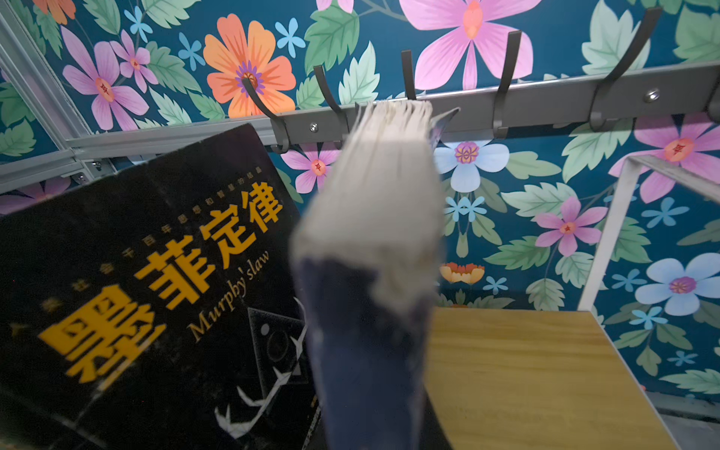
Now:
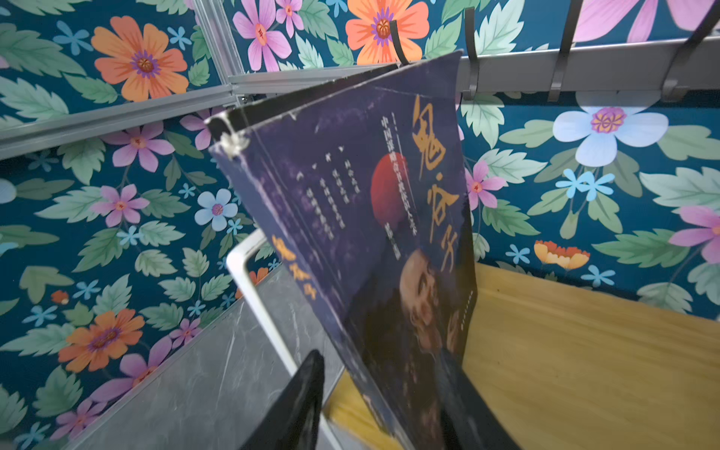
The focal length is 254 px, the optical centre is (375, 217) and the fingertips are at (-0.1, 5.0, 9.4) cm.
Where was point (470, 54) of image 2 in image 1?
[332, 106]
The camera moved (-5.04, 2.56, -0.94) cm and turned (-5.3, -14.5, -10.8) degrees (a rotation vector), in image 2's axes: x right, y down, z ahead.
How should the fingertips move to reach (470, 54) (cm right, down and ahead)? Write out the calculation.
Same point in image 1: (332, 106)
Lens distortion: small
Without the rotation = (332, 106) rotated by (5.3, 14.5, 10.8) degrees = (421, 77)
Shift in x = 421 − 470 = -49 px
Pixels from centre = 421 − 375 = 46 px
Depth = (focal length × move right − pixels from centre × move ahead) ÷ shift = (254 × (-5.04) − 46 × (-0.94)) ÷ (-49) = (-1280.16 − (-43.24)) ÷ (-49) = -1236.92 ÷ (-49) = 25.2 cm
Right of the camera ≈ 9.4 cm
Down from the camera ≈ -15.1 cm
Offset = (right, down, depth) − fingertips = (9.4, -15.1, 25.2) − (-0.1, 5.0, 9.4) = (9.5, -20.1, 15.8) cm
Would closing now pinch that exact spot? no
